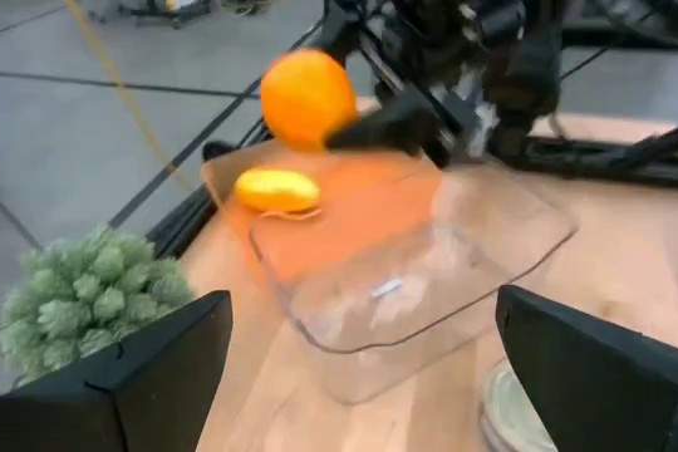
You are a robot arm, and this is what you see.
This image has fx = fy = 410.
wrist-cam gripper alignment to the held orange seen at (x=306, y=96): Left by 2.3 centimeters / up by 4.7 centimeters.
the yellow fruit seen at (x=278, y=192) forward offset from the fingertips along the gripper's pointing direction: 36.8 centimeters.
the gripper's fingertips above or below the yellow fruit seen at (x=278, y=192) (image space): Below.
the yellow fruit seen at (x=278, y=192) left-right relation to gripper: Left.
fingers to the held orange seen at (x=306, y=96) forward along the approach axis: 19.3 centimeters.
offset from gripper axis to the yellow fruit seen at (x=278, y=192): Left by 6.6 centimeters / down by 6.7 centimeters.
